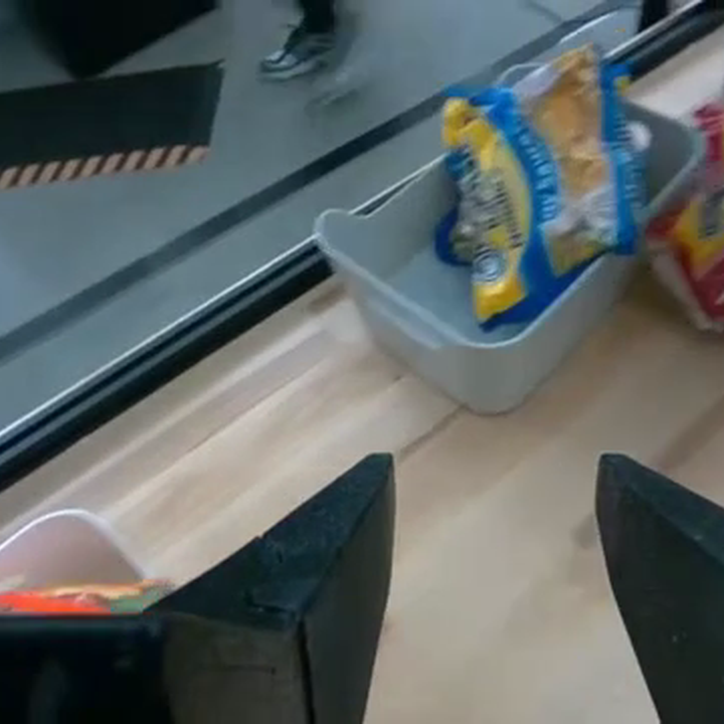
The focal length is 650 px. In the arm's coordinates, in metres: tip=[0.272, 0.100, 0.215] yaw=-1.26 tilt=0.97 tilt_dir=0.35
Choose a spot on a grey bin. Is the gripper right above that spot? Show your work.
Grey bin: pixel (465, 369)
Spot straight below the gripper: (494, 702)
Error right in the picture ≈ -0.008 m
Error up in the picture ≈ 0.148 m
Picture right, in the arm's axes = (cos(yaw), sin(yaw)) = (cos(-1.26), sin(-1.26)) = (0.306, -0.952)
Picture up, in the arm's axes = (-sin(yaw), cos(yaw)) = (0.952, 0.306)
Move = error right × picture right + error up × picture up = -0.008 × (0.306, -0.952) + 0.148 × (0.952, 0.306) = (0.138, 0.053) m
Target = tip + move = (0.272, 0.100) + (0.138, 0.053) = (0.410, 0.153) m
Distance to move = √(0.138² + 0.053²) = 0.148 m
Lined up (within 0.02 m)? 0.148 ≥ 0.02, so no
